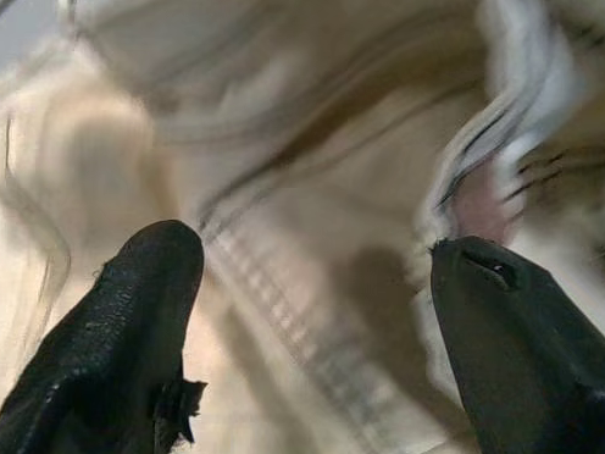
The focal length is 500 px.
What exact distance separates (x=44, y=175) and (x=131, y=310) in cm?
15.2

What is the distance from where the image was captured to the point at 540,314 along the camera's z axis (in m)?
0.070

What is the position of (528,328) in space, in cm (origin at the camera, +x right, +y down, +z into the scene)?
(3.0, 1.4, 6.9)

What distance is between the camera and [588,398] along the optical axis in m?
0.060

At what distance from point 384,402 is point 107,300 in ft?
0.292

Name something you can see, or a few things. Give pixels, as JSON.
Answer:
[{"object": "cream cloth", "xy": [294, 221]}]

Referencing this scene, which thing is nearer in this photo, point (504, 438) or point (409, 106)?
point (504, 438)

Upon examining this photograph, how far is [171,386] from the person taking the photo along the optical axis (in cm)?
7.6

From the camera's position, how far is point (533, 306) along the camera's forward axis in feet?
0.235

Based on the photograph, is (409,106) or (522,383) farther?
(409,106)

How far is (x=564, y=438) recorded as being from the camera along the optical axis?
0.207 ft

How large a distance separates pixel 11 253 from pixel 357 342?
182 millimetres

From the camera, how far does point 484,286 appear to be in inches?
3.15

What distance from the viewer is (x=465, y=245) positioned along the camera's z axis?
92mm

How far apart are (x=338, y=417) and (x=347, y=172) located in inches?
2.94

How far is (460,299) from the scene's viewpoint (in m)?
0.088

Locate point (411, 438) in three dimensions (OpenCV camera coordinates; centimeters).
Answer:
(2.7, 5.2, 12.6)

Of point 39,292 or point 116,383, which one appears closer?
point 116,383
